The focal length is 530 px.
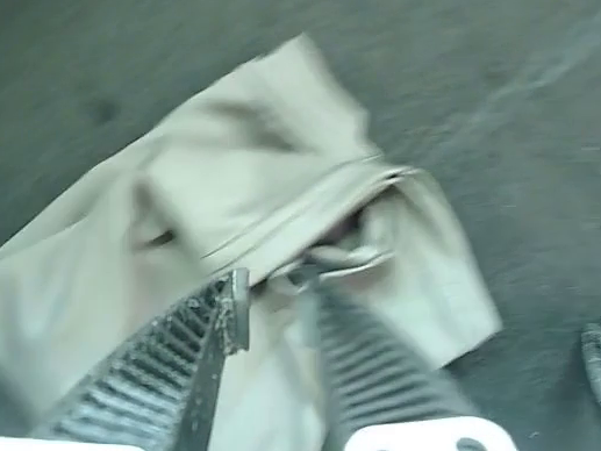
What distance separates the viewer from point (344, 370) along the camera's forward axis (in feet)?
0.29

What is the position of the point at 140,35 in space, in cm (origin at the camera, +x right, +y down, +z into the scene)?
(-6.5, -7.7, 21.2)

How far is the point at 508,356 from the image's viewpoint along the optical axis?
22.7 centimetres

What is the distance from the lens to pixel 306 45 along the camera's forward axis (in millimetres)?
216

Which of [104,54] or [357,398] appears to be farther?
[104,54]

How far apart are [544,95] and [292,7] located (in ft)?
0.37

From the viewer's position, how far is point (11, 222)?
210mm

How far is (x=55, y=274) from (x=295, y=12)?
138mm

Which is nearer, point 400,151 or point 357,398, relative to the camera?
point 357,398

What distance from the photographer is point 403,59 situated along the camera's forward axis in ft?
0.72

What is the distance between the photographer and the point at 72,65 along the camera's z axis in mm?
210

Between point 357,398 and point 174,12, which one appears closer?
point 357,398

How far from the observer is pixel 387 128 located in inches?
8.68

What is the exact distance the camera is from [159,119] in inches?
8.39

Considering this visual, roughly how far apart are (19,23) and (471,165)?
193mm

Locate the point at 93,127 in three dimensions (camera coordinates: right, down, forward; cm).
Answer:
(-8.3, -4.0, 21.1)

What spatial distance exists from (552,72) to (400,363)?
184mm

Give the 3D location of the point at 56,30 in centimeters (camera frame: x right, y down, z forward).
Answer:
(-9.8, -7.8, 21.0)

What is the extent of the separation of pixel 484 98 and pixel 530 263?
0.07 metres

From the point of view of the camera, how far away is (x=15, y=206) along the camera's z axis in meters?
0.21
